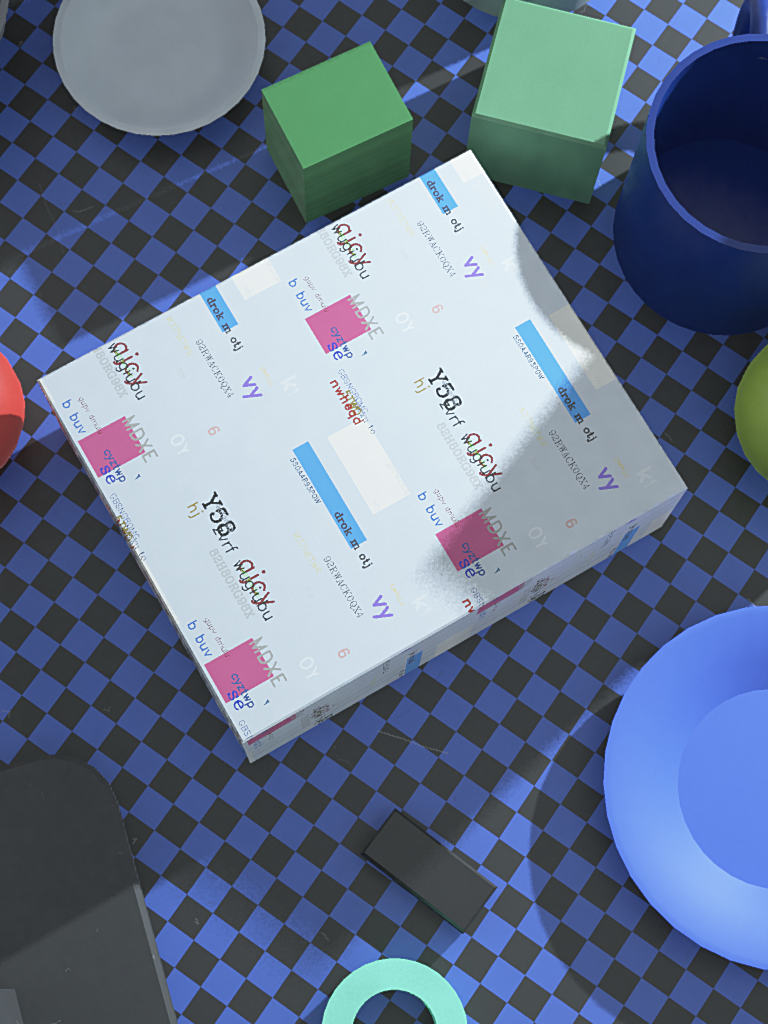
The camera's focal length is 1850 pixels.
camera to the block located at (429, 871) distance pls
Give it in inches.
27.9 inches.
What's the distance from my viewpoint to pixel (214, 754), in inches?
28.7 inches.
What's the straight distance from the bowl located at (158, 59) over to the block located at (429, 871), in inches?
14.3 inches.
